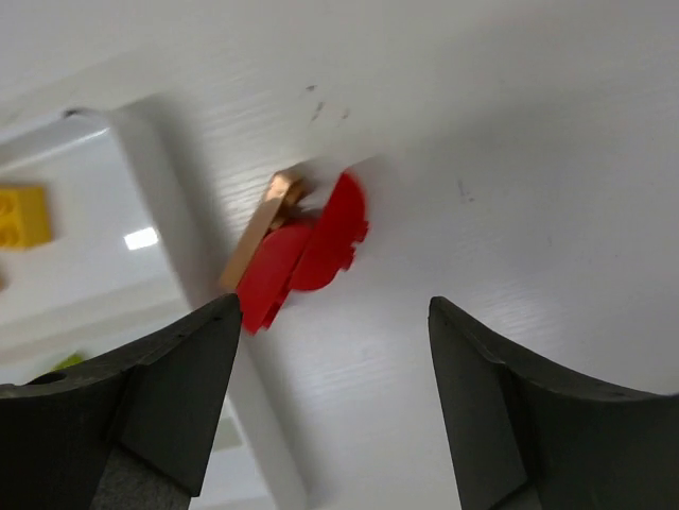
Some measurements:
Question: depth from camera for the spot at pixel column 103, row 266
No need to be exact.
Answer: ~23 centimeters

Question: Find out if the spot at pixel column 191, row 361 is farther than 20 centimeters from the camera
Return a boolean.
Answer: false

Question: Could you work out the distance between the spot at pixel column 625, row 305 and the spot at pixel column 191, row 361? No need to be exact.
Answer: ~23 centimeters

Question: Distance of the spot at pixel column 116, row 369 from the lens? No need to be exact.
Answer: ~8 centimeters

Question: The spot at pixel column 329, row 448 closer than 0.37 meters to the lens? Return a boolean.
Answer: true

